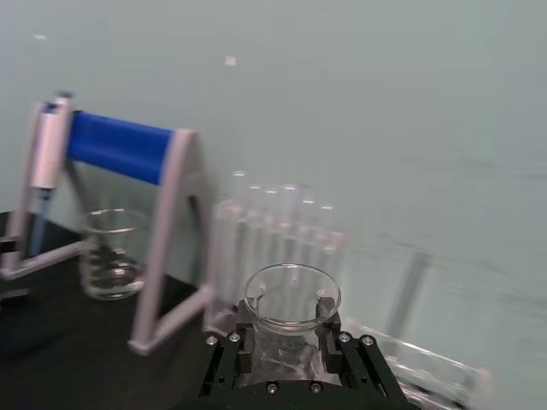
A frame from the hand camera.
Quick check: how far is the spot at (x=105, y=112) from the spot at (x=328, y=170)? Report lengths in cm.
Approximately 41.0 centimeters.
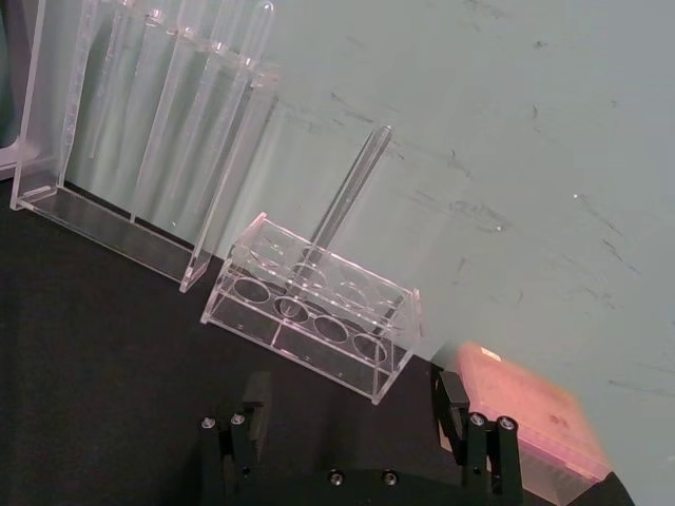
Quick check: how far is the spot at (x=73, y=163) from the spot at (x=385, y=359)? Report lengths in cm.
Approximately 34.2 centimeters.
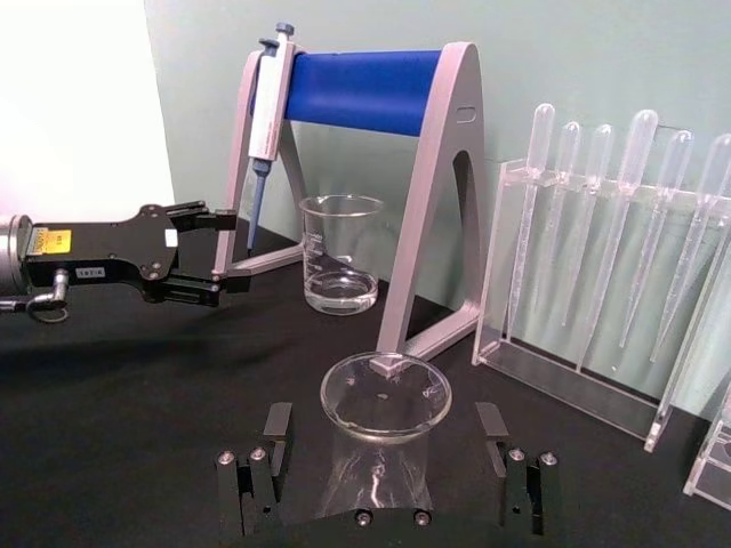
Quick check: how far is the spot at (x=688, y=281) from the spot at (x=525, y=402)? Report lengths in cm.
Approximately 15.5 centimeters.
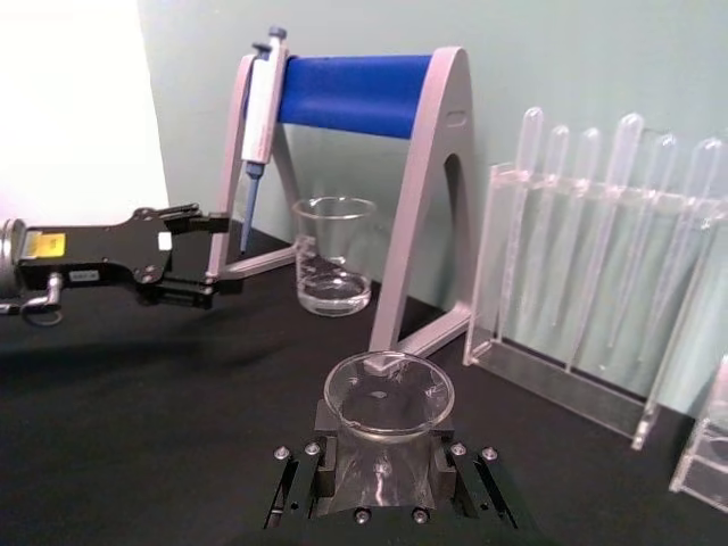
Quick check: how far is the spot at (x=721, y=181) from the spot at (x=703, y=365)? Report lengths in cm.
Approximately 14.4 centimeters.
